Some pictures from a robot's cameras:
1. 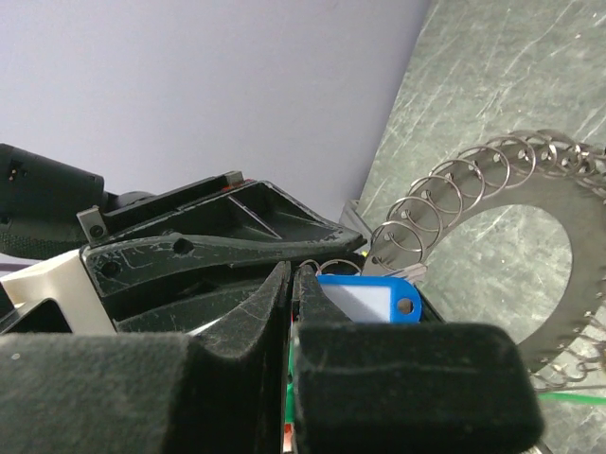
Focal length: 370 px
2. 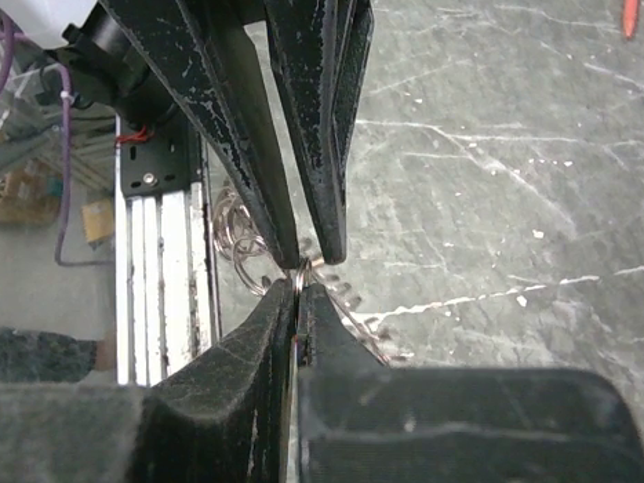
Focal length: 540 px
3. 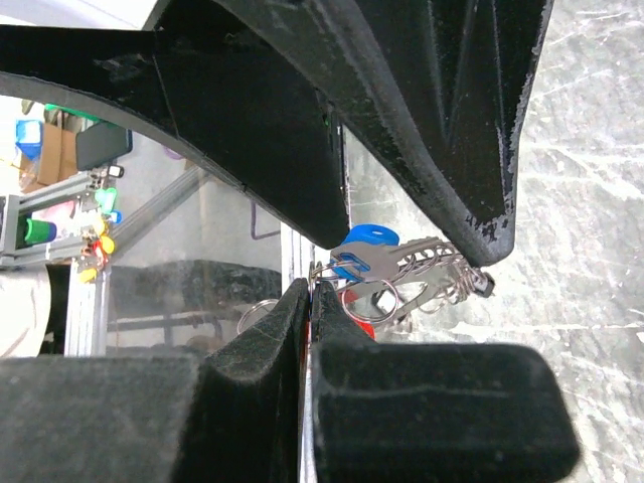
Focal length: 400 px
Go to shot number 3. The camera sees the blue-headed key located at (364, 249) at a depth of 14.8cm.
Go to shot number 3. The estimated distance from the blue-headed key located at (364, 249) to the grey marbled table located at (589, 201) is 29.5cm.
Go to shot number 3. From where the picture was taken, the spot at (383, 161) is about 7.6cm away.
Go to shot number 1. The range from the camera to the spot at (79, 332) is 18.5cm.
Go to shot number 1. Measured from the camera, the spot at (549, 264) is 37.2cm away.
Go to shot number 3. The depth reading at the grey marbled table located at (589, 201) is 34.6cm.
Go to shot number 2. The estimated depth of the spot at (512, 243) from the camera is 45.7cm.
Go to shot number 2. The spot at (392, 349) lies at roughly 44.9cm from the camera.
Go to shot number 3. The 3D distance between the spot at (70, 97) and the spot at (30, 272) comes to 98.1cm.
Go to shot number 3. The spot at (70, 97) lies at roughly 10.3cm from the camera.
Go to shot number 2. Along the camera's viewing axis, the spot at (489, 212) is 46.8cm out.
